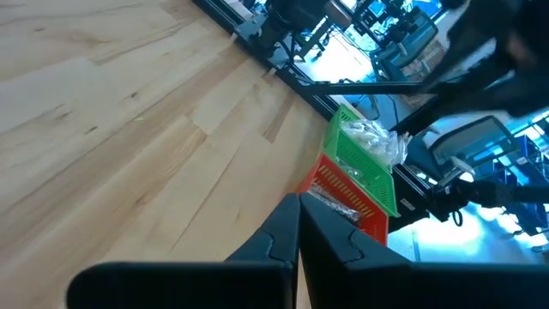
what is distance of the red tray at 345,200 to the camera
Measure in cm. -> 45.3
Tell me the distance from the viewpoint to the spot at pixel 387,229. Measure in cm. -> 42.3
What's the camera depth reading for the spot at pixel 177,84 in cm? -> 40.7
